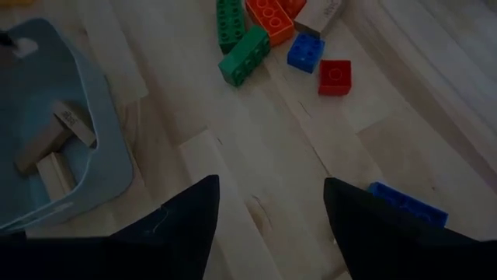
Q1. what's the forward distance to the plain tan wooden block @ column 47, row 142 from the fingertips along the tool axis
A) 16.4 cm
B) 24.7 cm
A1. A) 16.4 cm

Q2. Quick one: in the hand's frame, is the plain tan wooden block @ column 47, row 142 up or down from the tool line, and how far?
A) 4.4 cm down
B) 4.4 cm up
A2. A) 4.4 cm down

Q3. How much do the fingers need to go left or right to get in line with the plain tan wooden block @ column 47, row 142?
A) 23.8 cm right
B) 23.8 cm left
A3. B) 23.8 cm left

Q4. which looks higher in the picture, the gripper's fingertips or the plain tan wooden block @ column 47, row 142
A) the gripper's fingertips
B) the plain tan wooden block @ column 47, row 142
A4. B) the plain tan wooden block @ column 47, row 142

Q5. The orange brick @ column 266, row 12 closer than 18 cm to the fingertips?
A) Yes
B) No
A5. B) No

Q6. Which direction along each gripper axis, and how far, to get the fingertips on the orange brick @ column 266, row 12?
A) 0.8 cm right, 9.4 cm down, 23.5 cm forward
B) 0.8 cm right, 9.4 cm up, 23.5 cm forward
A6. B) 0.8 cm right, 9.4 cm up, 23.5 cm forward

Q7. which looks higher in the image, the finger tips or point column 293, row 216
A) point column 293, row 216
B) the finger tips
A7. B) the finger tips

